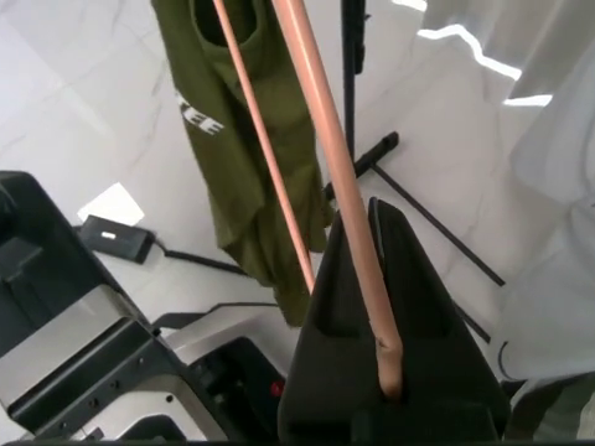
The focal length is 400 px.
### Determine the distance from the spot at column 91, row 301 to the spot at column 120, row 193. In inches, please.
Just about 36.4 in.

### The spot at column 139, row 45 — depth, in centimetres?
The spot at column 139, row 45 sits about 152.7 cm away.

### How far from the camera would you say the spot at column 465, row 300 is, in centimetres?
Around 106.6 cm.

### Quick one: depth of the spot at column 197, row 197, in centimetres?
I'd say 127.6 cm.

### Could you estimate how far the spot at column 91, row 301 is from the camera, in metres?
Depth: 0.458 m.

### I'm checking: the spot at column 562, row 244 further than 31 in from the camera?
No.

